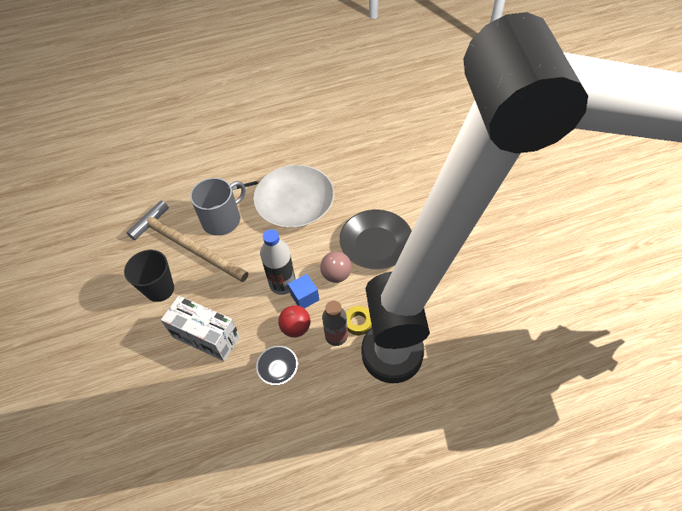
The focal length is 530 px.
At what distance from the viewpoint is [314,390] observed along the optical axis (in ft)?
3.329

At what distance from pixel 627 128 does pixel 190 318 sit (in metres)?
0.792

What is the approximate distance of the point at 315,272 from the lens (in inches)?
45.74

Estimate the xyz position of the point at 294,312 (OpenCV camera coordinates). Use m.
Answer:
(-0.091, 0.112, 1.042)

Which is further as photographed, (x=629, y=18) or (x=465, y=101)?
(x=629, y=18)

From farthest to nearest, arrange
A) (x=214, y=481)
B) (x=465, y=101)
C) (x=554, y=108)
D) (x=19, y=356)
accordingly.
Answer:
(x=465, y=101) → (x=19, y=356) → (x=214, y=481) → (x=554, y=108)

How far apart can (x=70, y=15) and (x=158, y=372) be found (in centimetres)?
135.2

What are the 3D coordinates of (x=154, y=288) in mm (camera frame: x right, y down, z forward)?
(-376, 66, 1076)

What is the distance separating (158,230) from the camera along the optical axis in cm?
121.9

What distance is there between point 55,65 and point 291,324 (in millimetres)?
1193

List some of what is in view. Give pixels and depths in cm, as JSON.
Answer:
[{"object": "box", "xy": [201, 328], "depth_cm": 100.8}, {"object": "bowl", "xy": [293, 196], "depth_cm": 128.0}, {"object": "plate", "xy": [374, 238], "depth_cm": 120.1}, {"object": "hammer", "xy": [183, 241], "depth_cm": 119.3}]

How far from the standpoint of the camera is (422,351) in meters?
1.013

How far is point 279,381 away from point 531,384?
18.81 inches

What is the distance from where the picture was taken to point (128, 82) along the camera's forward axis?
5.092ft

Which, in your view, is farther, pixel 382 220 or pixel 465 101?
pixel 465 101

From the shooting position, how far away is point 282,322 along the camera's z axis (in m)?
1.041

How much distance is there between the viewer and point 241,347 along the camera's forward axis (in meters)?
1.070

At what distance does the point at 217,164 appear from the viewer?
4.441ft
